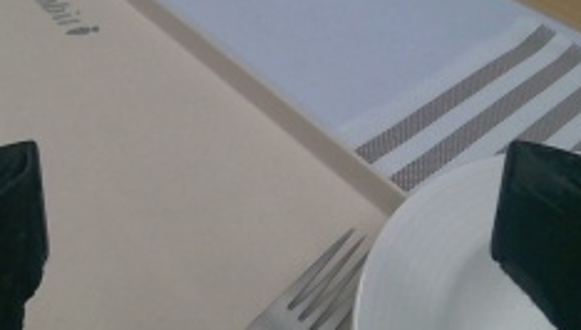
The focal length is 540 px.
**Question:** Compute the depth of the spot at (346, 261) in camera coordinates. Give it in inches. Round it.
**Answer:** 9 in

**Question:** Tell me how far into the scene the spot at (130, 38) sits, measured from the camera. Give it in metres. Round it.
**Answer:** 0.32 m

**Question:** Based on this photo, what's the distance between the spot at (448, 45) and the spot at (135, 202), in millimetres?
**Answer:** 229 mm

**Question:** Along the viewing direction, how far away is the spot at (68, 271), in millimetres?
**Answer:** 211 mm

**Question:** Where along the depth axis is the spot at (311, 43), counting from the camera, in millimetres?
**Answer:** 342 mm

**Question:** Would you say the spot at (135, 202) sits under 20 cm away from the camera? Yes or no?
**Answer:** No

